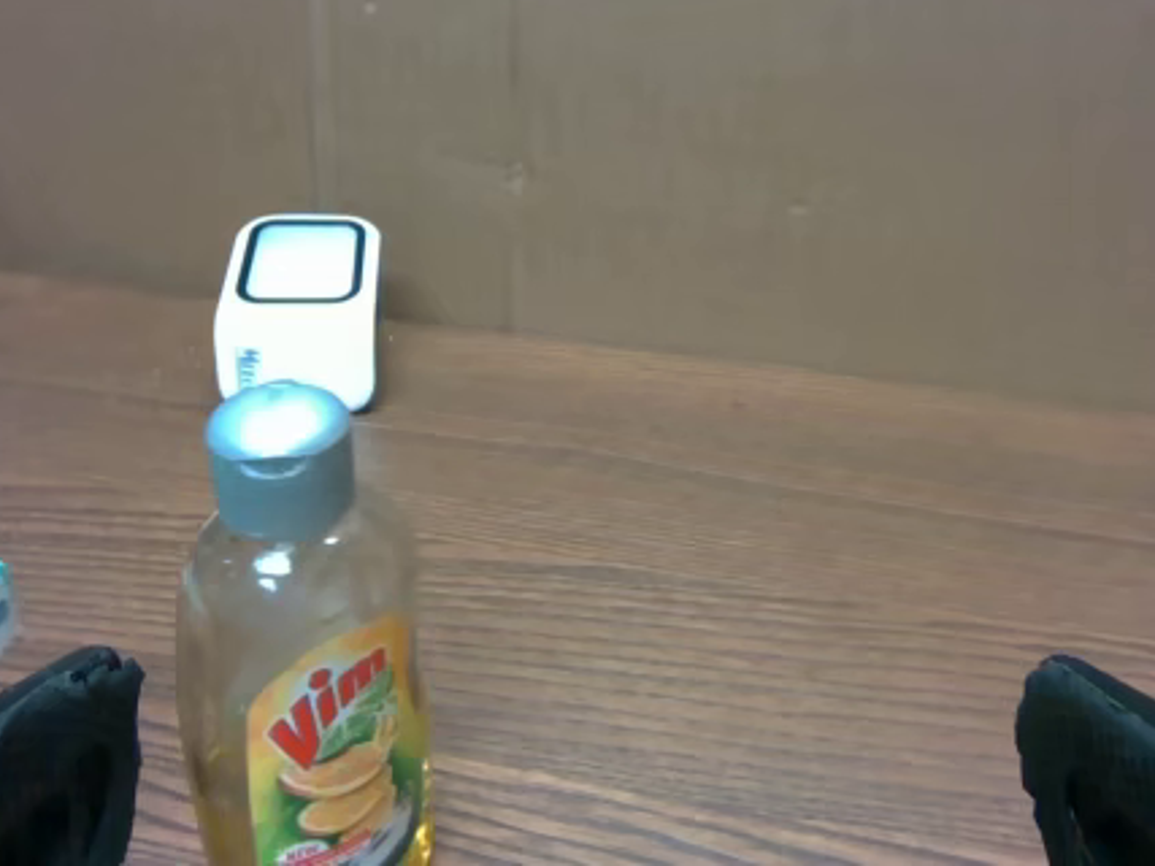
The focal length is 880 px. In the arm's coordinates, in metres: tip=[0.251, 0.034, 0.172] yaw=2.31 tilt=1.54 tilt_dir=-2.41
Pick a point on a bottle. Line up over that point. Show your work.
Bottle: pixel (298, 686)
Spot straight below the gripper: below the image
Gap right in the image: about -0.065 m
Gap up in the image: about 0.081 m
Image right, in the arm's axes = (cos(yaw), sin(yaw)) = (cos(2.31), sin(2.31)) = (-0.674, 0.739)
Image up, in the arm's axes = (-sin(yaw), cos(yaw)) = (-0.739, -0.674)
Move = gap right * image right + gap up * image up = -0.065 * (-0.674, 0.739) + 0.081 * (-0.739, -0.674) = (-0.016, -0.103) m
Target = tip + move = (0.251, 0.034) + (-0.016, -0.103) = (0.235, -0.069) m
Length of the move = sqrt((-0.016)^2 + (-0.103)^2) = 0.104 m
Lined up before moving (within 0.02 m)? 0.104 >= 0.02, so no
